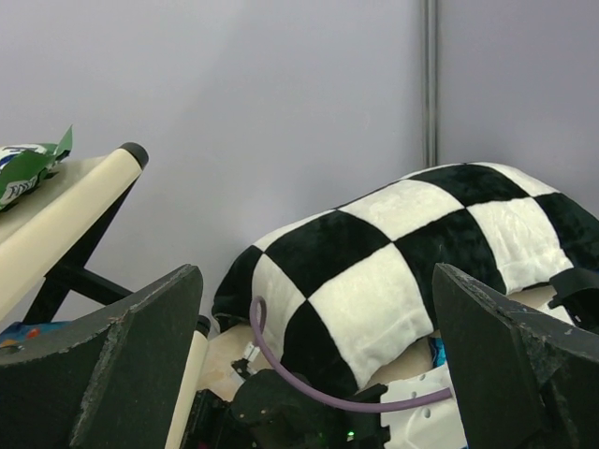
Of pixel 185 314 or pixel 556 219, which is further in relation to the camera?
pixel 556 219

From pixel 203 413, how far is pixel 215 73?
491 mm

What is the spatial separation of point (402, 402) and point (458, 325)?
0.819 feet

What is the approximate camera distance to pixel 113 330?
3.50 inches

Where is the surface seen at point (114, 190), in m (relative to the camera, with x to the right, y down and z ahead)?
(-0.137, -0.025, 0.305)

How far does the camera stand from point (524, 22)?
2.325ft

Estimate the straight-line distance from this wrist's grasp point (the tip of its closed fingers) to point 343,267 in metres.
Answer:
0.424

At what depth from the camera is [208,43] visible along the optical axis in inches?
24.57

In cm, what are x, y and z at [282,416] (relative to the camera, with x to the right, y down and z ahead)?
(-1.5, 17.0, 35.7)

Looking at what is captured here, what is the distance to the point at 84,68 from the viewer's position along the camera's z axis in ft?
1.784

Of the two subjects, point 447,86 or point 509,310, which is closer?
point 509,310

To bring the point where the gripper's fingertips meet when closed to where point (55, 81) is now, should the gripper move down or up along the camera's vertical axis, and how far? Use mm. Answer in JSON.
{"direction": "up", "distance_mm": 203}

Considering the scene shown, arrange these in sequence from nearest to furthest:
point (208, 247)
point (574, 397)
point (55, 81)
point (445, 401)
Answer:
point (574, 397), point (445, 401), point (55, 81), point (208, 247)

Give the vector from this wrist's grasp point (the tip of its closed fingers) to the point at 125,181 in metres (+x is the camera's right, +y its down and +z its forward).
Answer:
(-0.142, -0.053, 0.172)

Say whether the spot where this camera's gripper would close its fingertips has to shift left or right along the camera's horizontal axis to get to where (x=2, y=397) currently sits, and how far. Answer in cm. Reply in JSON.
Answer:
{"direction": "left", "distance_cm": 4.7}

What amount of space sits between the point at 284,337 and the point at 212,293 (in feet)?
0.869

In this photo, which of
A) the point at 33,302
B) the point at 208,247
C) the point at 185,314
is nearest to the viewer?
the point at 185,314

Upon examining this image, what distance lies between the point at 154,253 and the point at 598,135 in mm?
796

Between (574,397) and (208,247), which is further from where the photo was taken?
(208,247)

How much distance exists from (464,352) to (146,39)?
606mm

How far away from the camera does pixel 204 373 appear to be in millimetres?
680

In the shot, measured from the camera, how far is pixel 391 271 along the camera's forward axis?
0.561 metres

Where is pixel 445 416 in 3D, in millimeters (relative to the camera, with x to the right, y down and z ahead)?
(116, 152, 313)

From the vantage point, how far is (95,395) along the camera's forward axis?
8.0 cm

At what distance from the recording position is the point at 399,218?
2.036 ft

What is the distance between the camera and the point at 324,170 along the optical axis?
84.2 cm

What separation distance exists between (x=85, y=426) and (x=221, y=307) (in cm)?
68.2
